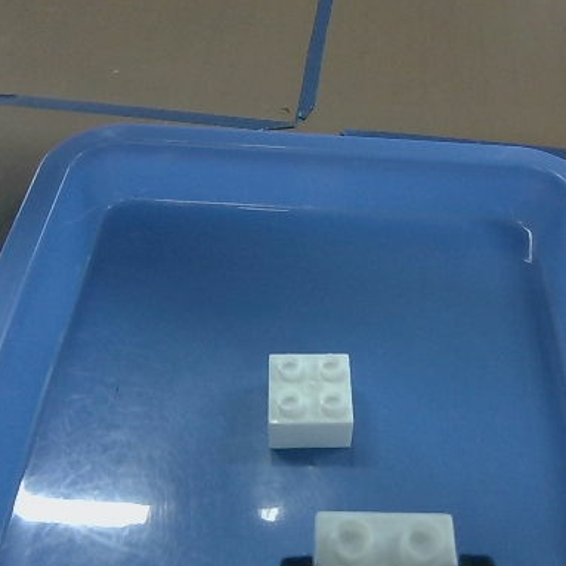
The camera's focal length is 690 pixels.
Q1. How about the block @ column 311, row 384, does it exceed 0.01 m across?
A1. Yes.

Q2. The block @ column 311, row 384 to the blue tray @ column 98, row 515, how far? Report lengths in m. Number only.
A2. 0.091

